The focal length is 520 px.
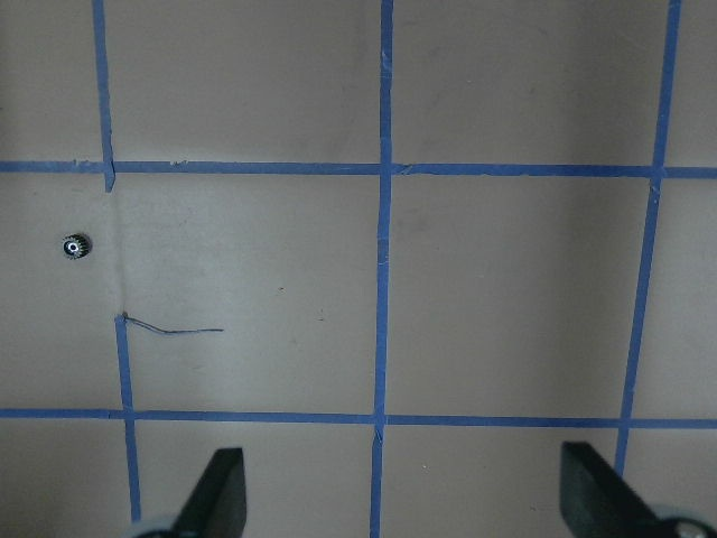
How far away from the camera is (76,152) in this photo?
1.507 feet

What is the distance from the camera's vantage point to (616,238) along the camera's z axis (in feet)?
1.544

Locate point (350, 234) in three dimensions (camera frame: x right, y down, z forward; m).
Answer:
(-0.014, -0.028, 0.472)

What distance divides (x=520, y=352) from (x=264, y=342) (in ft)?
0.799

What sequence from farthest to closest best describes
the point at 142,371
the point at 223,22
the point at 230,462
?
1. the point at 142,371
2. the point at 223,22
3. the point at 230,462

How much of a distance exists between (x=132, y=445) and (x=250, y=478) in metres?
0.122

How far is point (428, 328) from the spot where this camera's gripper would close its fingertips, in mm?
334

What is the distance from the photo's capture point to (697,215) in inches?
18.33

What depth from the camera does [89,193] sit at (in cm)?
46.6

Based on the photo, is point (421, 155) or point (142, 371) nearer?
point (421, 155)

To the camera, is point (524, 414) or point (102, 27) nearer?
point (102, 27)

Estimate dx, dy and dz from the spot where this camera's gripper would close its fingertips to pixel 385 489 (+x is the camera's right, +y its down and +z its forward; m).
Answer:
(0.010, 0.166, 0.364)

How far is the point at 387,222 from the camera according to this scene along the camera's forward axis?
0.470 m

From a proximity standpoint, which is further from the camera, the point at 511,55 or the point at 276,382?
the point at 276,382

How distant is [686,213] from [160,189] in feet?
1.554

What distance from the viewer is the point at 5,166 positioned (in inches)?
18.19

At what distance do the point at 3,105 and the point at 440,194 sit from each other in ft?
1.289

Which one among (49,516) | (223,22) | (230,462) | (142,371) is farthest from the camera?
(49,516)

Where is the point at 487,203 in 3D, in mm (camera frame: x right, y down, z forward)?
(110, -56, 466)

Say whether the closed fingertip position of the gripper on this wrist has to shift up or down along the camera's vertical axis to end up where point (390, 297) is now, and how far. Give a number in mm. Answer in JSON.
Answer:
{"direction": "up", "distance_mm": 30}

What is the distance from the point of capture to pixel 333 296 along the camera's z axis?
19.07 inches

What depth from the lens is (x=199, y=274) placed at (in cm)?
48.1

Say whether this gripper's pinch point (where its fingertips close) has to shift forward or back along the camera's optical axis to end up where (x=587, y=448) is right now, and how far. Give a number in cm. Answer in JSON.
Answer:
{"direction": "back", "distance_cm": 1.9}

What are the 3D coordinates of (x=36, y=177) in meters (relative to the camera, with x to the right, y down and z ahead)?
(-0.296, -0.079, 0.464)

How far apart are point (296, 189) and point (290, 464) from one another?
273 mm

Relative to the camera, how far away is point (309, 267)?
0.479 metres

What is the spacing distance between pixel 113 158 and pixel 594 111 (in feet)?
1.393
